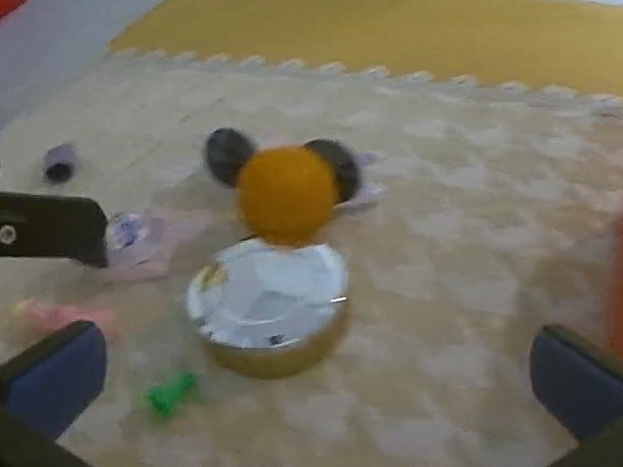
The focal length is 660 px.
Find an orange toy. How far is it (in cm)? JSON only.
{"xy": [289, 197], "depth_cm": 33.5}
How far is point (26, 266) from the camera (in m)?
0.377
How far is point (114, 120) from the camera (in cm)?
49.7
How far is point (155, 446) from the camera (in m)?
0.271
